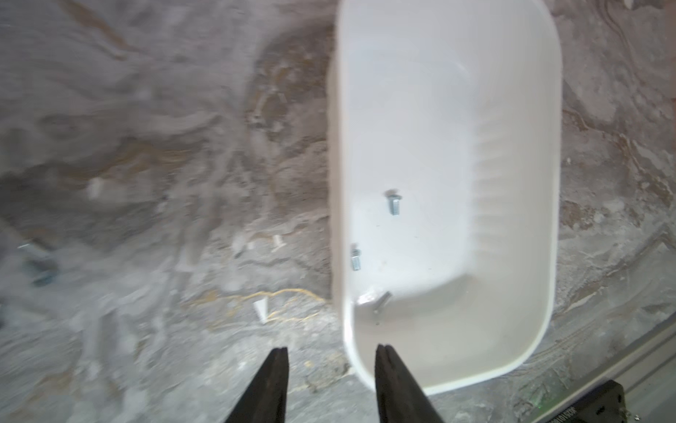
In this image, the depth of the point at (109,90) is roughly 152mm.
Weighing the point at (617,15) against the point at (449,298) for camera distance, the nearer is the point at (449,298).
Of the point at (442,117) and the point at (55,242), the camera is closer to the point at (55,242).
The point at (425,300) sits 225mm from the camera.
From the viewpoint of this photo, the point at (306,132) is 189mm away.
